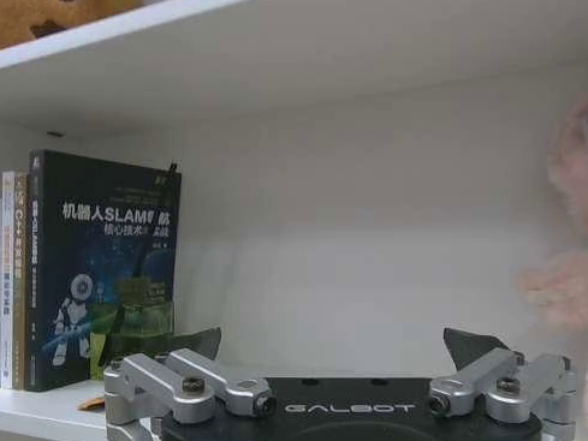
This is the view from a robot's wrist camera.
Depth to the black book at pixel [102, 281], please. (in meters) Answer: 0.566
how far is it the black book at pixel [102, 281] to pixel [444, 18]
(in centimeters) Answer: 46.1
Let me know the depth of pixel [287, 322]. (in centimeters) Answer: 58.1
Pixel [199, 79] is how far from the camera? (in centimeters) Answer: 50.1
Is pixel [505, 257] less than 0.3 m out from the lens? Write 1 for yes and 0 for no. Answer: 0
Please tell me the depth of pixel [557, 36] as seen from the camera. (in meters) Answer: 0.405
